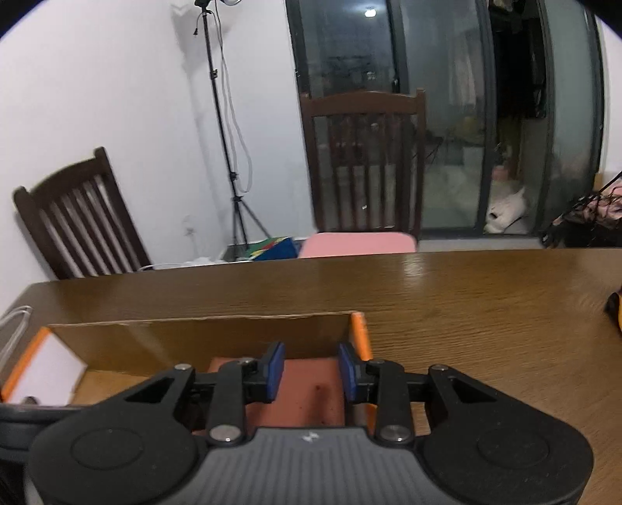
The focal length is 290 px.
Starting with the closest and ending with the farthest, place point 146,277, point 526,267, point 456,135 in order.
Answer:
point 526,267 → point 146,277 → point 456,135

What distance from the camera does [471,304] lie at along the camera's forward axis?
10.87 inches

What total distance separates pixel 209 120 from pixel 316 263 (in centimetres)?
146.3

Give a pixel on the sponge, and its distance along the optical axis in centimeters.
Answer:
(311, 388), 18.7 centimeters

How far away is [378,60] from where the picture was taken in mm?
1257

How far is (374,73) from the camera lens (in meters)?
1.311

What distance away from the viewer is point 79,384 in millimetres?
229

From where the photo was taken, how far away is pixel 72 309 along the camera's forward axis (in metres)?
0.355

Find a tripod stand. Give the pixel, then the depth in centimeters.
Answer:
(225, 149), 132.5 centimeters

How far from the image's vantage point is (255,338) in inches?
8.12

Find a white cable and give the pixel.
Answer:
(25, 310)

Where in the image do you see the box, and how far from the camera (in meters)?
(194, 336), 0.208 meters

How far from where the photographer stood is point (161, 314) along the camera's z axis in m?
0.323

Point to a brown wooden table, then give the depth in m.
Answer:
(466,310), 0.270 m

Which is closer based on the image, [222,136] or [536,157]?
[222,136]

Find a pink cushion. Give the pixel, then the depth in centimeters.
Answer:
(358,242), 92.0 centimeters

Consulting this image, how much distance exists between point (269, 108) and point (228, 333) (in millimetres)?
1518

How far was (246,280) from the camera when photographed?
361 mm

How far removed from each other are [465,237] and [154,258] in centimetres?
190.1

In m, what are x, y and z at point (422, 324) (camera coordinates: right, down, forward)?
(0.108, 0.042, 0.265)

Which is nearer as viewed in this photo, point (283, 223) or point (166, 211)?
point (166, 211)

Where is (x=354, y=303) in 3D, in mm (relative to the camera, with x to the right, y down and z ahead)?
(45, 24, 303)

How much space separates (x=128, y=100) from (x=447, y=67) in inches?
65.90
